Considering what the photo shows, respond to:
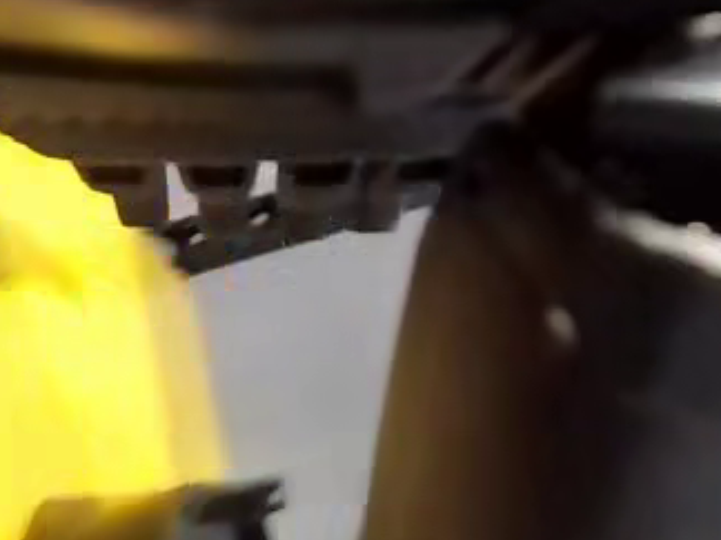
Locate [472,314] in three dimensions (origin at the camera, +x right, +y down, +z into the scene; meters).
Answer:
(0.010, 0.004, 0.060)

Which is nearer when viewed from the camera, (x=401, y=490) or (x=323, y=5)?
(x=323, y=5)

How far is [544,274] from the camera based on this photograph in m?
0.05

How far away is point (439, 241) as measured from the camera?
0.214ft

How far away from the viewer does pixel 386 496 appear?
74mm

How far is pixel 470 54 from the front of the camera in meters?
0.05

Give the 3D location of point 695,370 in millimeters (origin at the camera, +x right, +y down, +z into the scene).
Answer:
(21, 6, 46)

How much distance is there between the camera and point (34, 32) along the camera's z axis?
0.153 feet

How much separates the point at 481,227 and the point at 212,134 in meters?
0.03

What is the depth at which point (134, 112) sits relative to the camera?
2.30 inches

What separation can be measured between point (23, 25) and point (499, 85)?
0.04 m

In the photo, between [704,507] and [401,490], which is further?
[401,490]

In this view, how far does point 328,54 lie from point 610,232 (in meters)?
0.02

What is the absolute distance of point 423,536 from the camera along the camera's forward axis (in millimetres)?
67

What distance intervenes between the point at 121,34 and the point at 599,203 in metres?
0.04

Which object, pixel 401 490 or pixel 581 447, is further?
pixel 401 490

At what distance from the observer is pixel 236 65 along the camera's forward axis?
0.05m

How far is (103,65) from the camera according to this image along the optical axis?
0.05 meters

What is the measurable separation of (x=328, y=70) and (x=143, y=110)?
0.02m

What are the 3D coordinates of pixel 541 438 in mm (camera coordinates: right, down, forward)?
(13, 13, 53)
